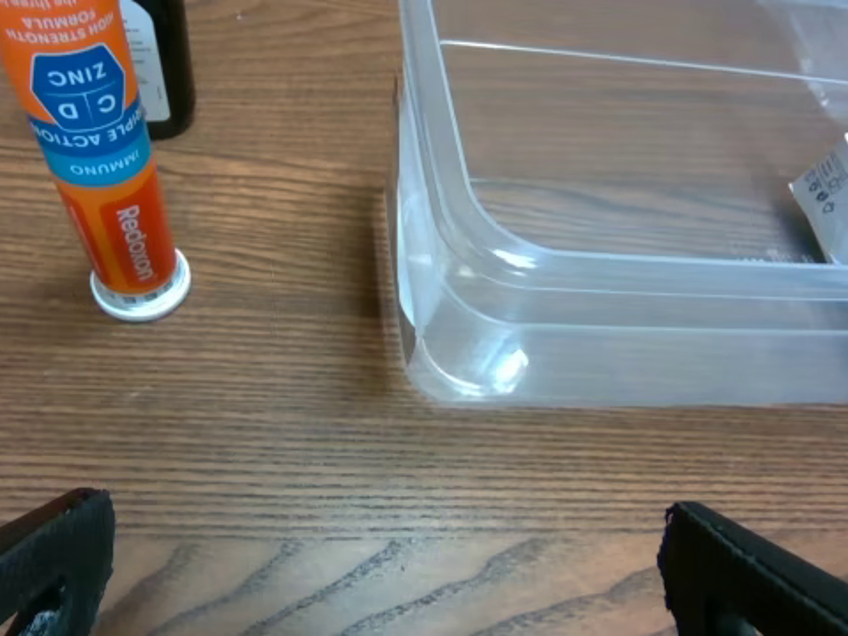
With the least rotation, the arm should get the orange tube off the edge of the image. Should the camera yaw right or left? right
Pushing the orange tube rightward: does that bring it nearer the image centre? yes
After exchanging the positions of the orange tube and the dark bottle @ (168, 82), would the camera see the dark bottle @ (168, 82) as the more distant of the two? no
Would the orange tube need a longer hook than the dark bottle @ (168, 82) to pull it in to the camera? no
